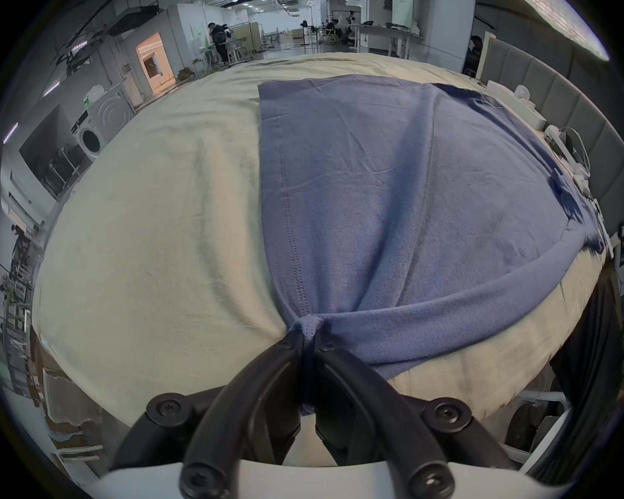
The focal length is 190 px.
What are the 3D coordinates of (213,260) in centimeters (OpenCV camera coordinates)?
(-7.1, 0.8, 12.8)

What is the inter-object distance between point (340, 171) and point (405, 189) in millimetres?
57

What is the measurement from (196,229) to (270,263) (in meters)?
0.072

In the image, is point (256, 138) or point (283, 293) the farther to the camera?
point (256, 138)

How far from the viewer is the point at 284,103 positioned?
219 millimetres

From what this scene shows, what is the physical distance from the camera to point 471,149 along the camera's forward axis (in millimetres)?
168

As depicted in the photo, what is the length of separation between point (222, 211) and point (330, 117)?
0.162m

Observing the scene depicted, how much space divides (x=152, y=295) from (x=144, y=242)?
5.5cm

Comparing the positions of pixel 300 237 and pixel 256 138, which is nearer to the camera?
pixel 300 237

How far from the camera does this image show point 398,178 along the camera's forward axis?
151 millimetres

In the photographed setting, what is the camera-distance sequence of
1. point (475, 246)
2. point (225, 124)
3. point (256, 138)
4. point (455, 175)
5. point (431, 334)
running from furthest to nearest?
point (225, 124)
point (256, 138)
point (455, 175)
point (475, 246)
point (431, 334)

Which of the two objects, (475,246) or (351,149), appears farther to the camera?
(351,149)

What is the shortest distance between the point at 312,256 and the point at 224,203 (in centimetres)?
8.7

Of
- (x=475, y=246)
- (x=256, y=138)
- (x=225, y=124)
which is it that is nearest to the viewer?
(x=475, y=246)

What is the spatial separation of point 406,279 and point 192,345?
152mm

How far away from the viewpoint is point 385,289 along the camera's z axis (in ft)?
0.363

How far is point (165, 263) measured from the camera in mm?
131

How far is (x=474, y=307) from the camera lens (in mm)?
100

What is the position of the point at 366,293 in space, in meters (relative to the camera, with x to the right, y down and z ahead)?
(0.033, 0.027, 0.114)

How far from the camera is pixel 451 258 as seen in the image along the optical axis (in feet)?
0.388

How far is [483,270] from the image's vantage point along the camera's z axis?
11.0 cm

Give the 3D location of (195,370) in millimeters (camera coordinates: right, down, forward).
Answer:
(-80, 83, 101)

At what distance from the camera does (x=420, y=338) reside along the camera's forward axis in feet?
0.320
